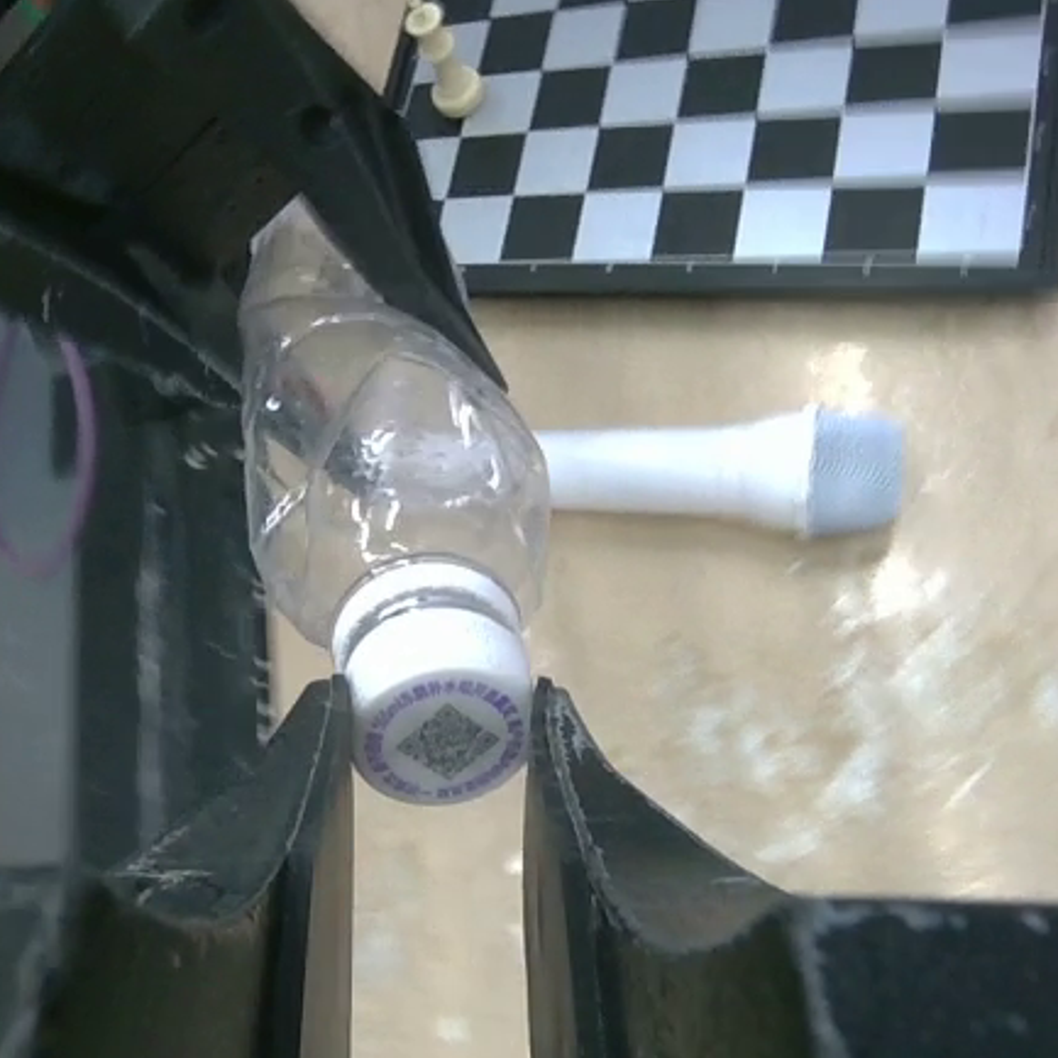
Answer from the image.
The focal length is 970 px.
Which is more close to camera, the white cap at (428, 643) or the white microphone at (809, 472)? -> the white cap
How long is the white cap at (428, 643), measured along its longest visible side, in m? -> approx. 0.037 metres
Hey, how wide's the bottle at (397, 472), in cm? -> approx. 5.9 centimetres
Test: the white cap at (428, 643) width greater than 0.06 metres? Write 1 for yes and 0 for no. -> 0
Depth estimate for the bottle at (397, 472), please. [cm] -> approx. 16.7 centimetres
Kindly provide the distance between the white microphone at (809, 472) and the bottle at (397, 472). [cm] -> approx. 22.1 centimetres
